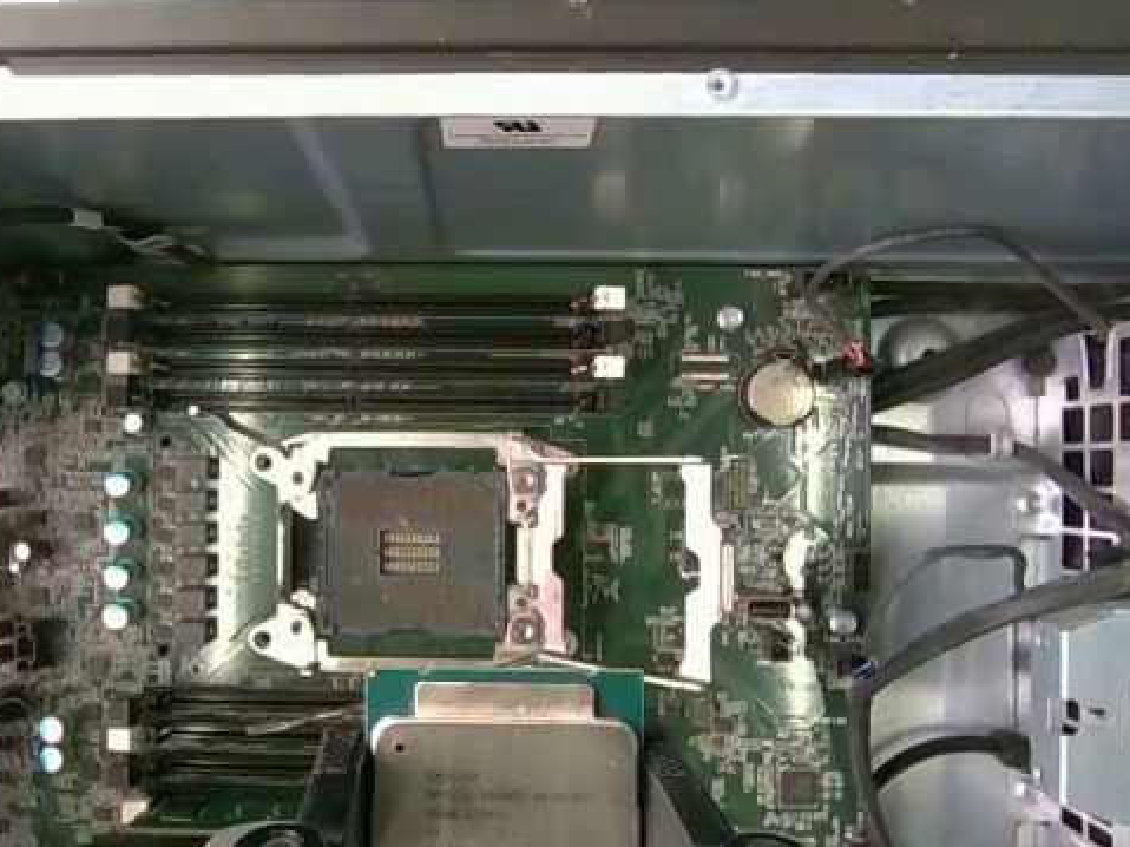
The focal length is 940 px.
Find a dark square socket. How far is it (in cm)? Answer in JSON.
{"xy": [411, 555], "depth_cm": 29.5}
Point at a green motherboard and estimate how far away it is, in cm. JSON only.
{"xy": [621, 579], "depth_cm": 29.6}
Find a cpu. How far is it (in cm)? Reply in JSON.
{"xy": [503, 834], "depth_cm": 14.5}
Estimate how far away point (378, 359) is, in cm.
29.8
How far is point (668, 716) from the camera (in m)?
0.295
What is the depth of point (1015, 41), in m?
0.145
